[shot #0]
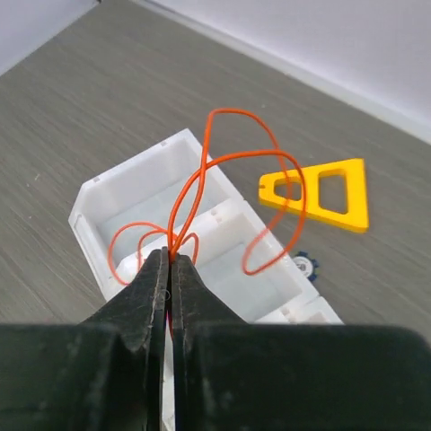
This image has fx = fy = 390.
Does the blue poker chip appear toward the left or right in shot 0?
right
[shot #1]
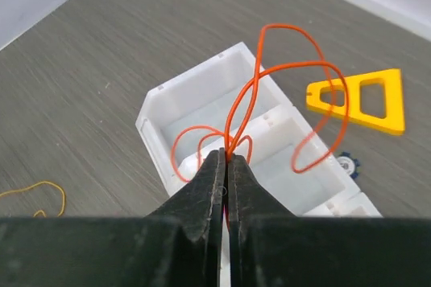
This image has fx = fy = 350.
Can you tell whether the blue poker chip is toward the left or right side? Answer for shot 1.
right
